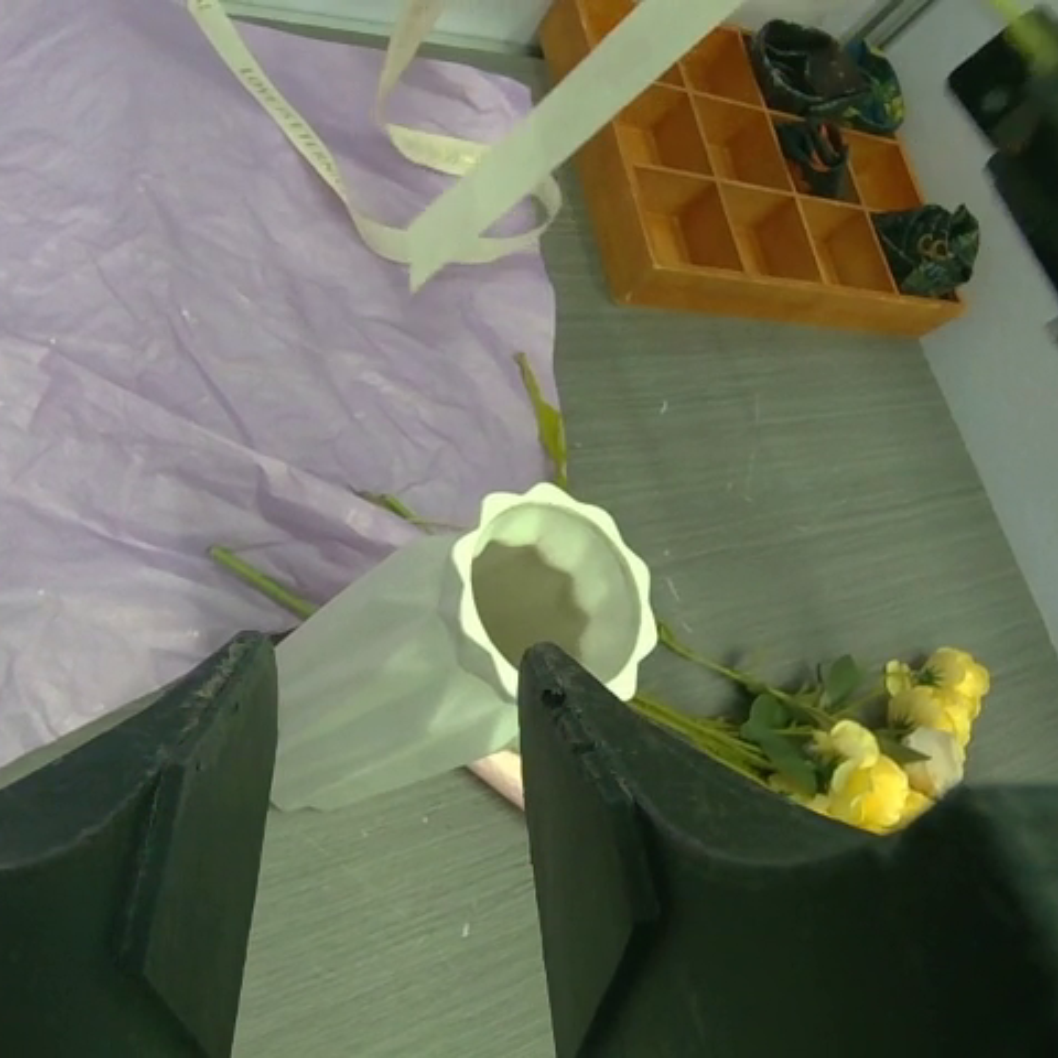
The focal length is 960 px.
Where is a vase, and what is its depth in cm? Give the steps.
Position in the image: (397, 662)
Endpoints: (403, 546), (488, 754)
Size in pixels = √((488 - 403)² + (754 - 546)²) = 225 px
Actual size ≈ 7.3 cm
Depth = focal length × actual size / size in pixels = 960 × 7.3 / 225 = 31.1 cm
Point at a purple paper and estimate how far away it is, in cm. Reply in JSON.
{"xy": [1, 347], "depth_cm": 43.7}
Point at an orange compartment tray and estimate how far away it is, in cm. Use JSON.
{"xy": [721, 243], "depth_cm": 71.6}
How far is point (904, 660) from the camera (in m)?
0.688
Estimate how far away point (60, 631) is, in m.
0.431
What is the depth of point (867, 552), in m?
0.712
